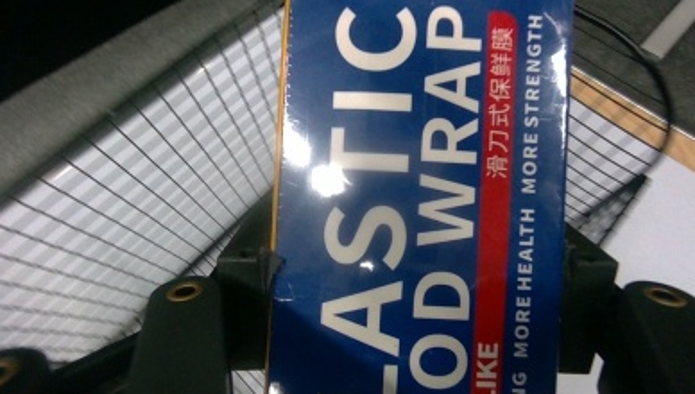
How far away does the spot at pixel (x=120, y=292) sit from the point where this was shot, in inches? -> around 10.3 inches
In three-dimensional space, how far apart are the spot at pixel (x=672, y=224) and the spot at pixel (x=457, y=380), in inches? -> around 13.4 inches
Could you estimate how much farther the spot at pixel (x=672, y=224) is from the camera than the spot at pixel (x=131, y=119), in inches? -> around 4.4 inches
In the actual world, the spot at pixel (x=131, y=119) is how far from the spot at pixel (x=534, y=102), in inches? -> around 7.3 inches
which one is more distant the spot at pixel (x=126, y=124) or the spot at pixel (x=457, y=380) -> the spot at pixel (x=126, y=124)
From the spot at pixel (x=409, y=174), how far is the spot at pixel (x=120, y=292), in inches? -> around 10.3 inches
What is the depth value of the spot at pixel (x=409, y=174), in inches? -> around 2.8 inches
